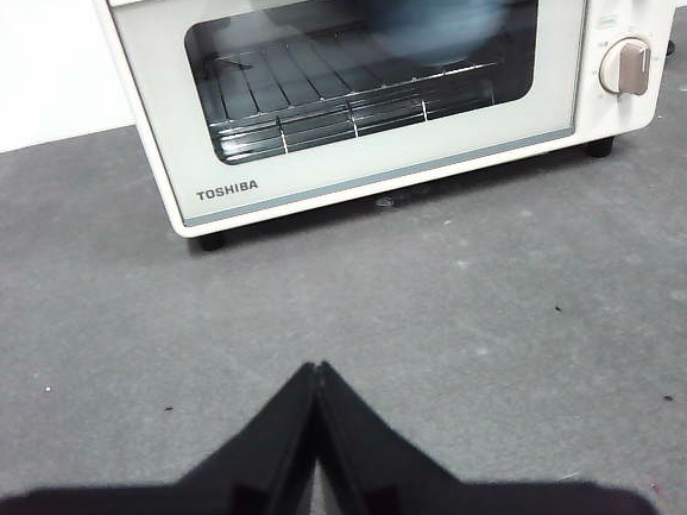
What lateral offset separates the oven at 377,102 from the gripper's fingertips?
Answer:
1.6 inches to the right
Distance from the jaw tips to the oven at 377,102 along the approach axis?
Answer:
10.5 inches
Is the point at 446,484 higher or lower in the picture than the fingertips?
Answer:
Lower
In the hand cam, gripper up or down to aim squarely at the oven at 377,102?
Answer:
Up
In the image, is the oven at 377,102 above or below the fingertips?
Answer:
Above
